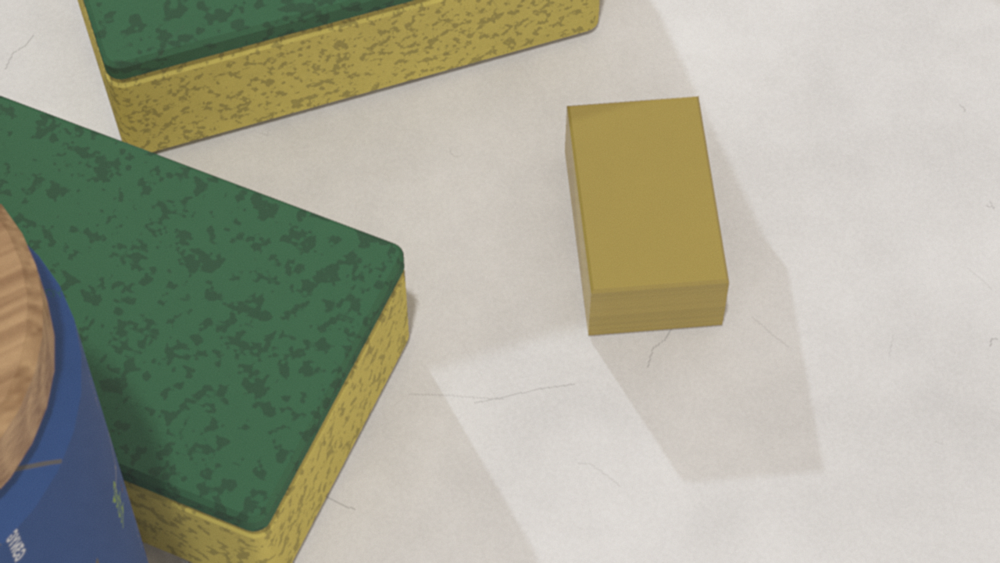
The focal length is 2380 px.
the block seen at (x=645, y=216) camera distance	51 centimetres
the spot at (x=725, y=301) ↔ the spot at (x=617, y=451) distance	4 centimetres
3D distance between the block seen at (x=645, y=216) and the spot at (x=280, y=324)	8 centimetres
